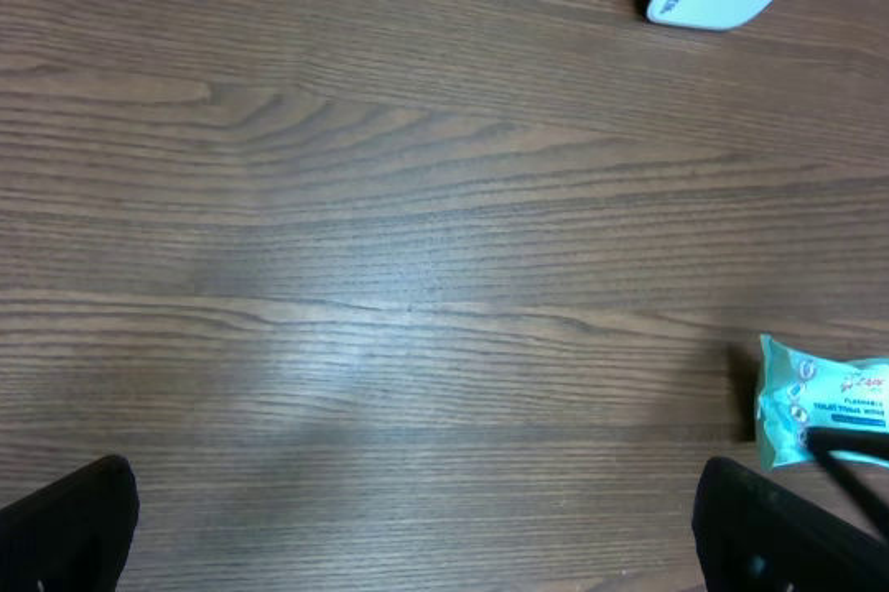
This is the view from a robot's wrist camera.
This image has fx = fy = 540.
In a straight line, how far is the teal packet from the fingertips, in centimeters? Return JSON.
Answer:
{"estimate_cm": 34.4}
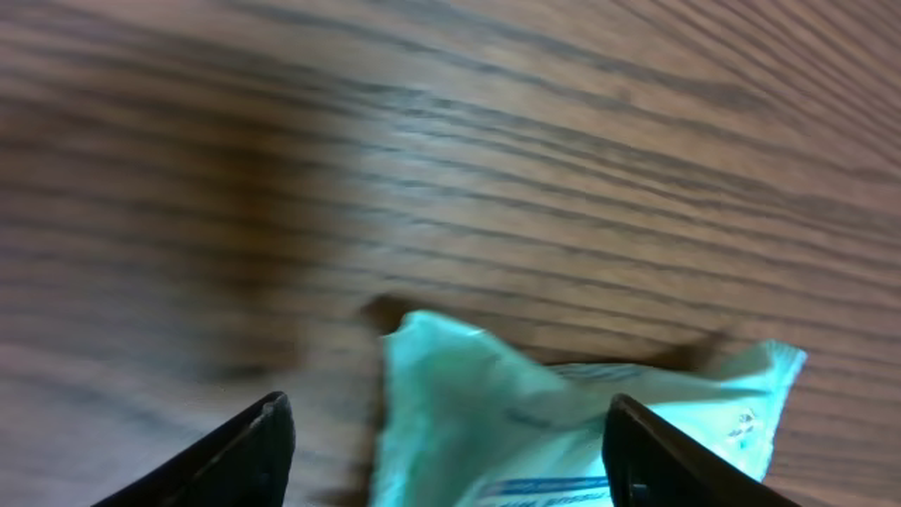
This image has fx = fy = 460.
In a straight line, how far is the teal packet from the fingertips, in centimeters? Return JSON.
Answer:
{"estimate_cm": 2.7}
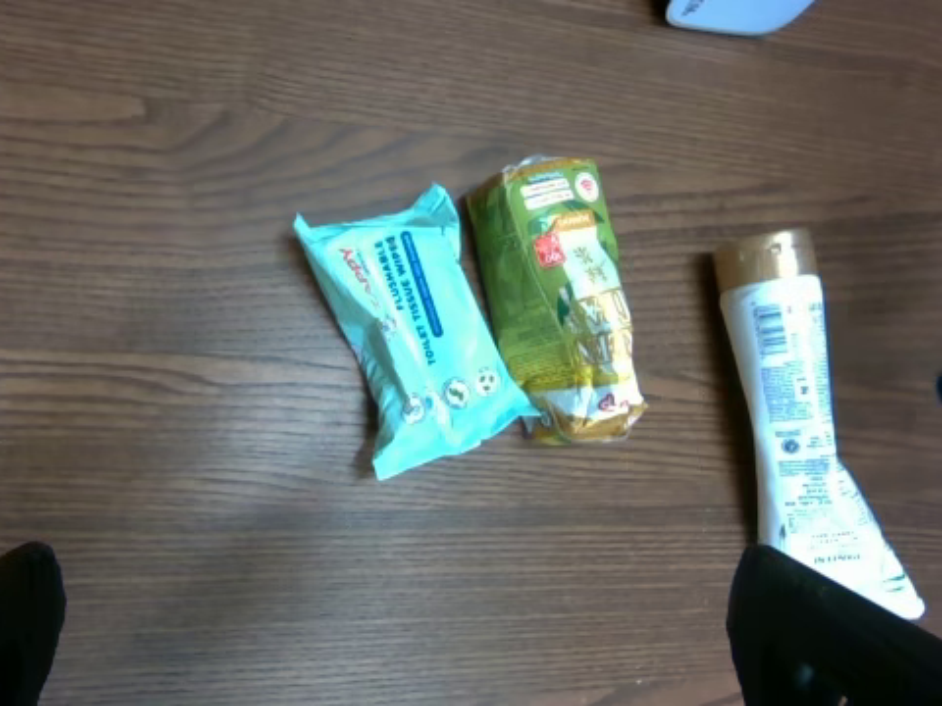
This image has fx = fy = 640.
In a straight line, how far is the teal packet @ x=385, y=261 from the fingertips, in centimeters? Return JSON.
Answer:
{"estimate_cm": 20.5}
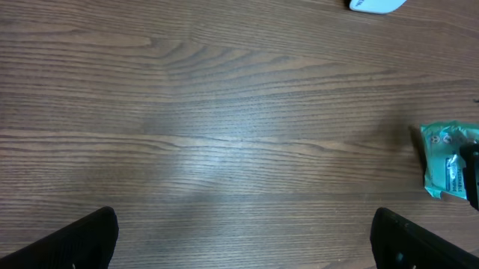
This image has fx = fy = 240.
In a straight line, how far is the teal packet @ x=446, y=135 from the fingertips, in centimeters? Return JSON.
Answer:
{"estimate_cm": 35.2}
